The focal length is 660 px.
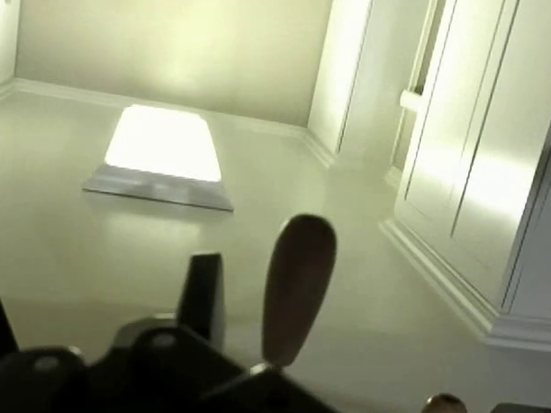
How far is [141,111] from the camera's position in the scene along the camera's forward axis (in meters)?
3.70

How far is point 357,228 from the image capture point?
2.65 m

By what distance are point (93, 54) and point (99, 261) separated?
99.23 inches

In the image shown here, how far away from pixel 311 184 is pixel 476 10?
1.20 meters

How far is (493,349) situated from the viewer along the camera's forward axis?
1.78 meters

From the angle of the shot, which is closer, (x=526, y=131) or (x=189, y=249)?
(x=526, y=131)

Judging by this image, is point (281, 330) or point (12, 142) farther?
point (12, 142)

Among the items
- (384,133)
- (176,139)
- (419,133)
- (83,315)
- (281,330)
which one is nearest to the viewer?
(281,330)

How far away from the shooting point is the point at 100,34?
4.00m

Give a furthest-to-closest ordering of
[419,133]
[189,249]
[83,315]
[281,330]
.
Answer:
[419,133], [189,249], [83,315], [281,330]

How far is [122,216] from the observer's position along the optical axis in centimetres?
223.6

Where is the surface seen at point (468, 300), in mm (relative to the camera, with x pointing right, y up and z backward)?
(570, -277, -1940)

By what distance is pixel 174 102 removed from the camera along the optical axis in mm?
4185

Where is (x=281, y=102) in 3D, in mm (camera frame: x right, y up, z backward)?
(38, 676, -4289)

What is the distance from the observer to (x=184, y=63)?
4.12m

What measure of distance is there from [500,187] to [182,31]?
2691 mm

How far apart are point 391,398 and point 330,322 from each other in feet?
1.15

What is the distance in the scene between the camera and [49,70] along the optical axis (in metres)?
4.01

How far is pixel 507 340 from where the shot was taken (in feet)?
5.94

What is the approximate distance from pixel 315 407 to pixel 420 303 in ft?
6.48

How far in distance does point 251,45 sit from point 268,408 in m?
4.19

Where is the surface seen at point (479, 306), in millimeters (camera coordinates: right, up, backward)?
(585, -287, -1884)

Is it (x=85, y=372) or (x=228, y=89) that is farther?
(x=228, y=89)
